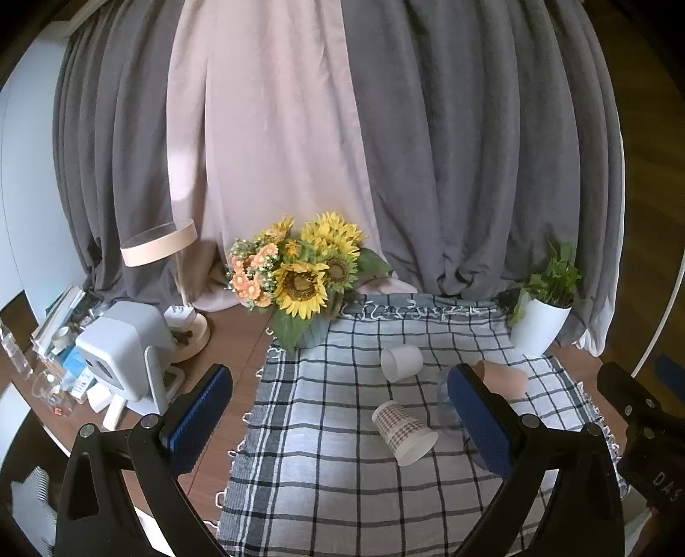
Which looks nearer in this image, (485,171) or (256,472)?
(256,472)

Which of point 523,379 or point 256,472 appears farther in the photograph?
point 523,379

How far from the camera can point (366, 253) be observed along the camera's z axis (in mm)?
569

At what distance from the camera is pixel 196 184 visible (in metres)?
0.55

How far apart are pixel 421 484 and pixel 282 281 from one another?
380 mm

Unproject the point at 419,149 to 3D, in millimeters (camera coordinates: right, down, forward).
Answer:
(159, -280, 453)

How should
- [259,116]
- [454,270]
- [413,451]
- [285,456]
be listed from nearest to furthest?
[413,451]
[285,456]
[259,116]
[454,270]

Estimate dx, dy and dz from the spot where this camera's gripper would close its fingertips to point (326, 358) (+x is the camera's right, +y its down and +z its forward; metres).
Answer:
(-0.028, 0.108, 0.407)

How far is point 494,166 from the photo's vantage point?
1.476 feet

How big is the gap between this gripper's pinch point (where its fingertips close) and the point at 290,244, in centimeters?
31.5

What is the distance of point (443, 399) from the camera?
17.05 inches

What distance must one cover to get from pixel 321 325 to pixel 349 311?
0.444 ft

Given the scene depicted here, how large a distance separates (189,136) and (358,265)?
1.679 ft

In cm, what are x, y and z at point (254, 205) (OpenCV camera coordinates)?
(-19.0, -18.9, 54.1)

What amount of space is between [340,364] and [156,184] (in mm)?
667

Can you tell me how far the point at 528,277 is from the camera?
61.2cm

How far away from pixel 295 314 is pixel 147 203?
545mm

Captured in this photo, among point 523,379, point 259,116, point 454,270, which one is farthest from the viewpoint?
point 454,270

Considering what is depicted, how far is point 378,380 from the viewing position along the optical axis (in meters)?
0.48

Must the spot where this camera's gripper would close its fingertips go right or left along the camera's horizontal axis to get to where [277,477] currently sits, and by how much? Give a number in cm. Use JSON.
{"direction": "left", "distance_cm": 9.2}

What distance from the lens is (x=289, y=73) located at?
40.9 centimetres

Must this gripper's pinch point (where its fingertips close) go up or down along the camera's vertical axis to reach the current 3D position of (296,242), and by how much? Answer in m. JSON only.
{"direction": "up", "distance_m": 0.113}

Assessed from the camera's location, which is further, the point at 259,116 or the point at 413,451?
the point at 259,116

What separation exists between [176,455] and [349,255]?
422 mm

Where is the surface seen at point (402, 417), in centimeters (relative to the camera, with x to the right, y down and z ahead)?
(9.2, 18.6, 34.5)

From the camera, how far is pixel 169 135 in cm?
45.4

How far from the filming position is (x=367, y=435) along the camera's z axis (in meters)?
0.38
